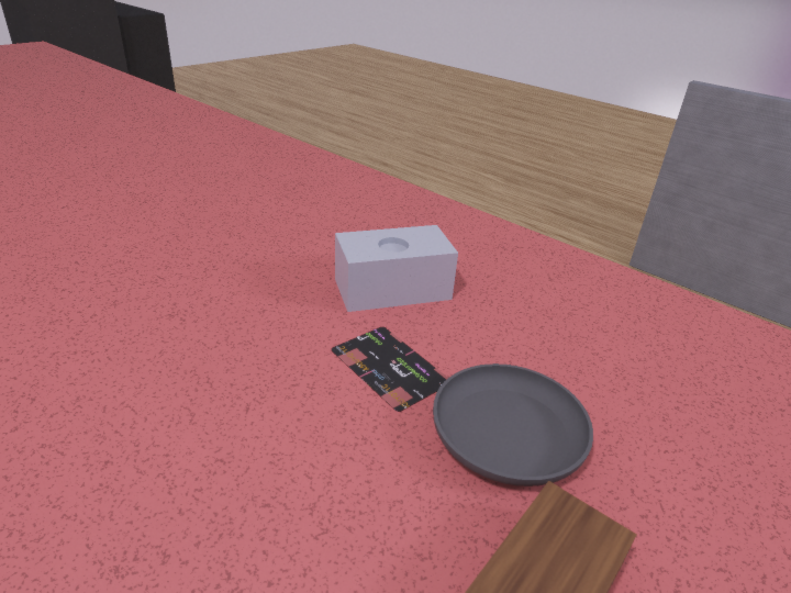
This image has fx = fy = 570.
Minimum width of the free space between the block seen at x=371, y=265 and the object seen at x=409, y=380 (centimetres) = 2.8
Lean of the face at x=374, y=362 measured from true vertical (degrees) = 90
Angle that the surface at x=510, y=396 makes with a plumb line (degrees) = 89
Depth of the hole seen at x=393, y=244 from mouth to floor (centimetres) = 0.6
